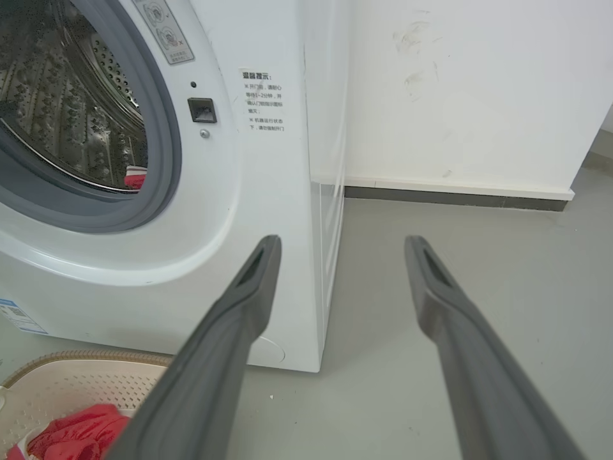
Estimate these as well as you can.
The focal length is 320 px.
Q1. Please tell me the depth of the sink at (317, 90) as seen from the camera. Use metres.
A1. Not found.

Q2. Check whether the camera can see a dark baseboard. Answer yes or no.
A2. Yes.

